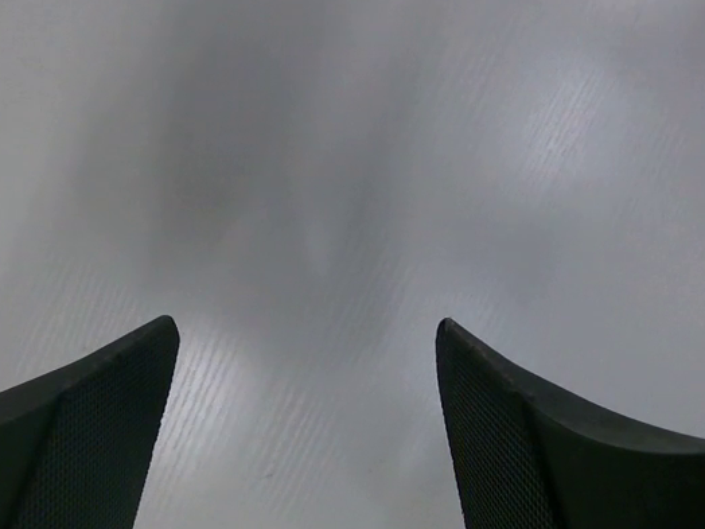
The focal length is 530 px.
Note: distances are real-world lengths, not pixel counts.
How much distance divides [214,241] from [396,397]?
0.392 feet

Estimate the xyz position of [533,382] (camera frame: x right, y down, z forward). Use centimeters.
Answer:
(3.4, 2.2, 10.0)

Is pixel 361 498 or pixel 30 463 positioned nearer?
pixel 30 463

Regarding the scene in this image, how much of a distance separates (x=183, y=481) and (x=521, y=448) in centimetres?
21.5

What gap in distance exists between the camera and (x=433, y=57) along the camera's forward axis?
0.249 meters

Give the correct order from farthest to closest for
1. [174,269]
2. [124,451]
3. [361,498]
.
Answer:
[361,498], [174,269], [124,451]

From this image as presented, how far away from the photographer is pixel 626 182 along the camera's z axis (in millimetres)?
279

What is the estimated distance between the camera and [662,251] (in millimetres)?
289

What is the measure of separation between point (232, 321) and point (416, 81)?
142mm

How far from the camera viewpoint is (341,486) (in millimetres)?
270

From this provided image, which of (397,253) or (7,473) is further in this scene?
(397,253)

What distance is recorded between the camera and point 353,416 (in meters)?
0.266

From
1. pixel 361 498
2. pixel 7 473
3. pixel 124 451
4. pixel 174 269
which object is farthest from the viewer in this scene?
pixel 361 498

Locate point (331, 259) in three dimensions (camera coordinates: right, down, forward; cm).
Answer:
(-1.0, -0.3, 25.2)

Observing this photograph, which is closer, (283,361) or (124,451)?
(124,451)

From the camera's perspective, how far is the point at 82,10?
8.48 inches

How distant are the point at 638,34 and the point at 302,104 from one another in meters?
0.173

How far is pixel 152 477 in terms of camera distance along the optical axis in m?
0.250

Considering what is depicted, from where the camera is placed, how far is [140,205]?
9.09 inches

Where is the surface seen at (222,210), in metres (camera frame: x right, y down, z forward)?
(-0.059, -0.025, 0.239)

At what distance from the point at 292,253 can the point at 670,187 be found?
0.202m

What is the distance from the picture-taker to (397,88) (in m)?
0.247

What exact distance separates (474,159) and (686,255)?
134 mm
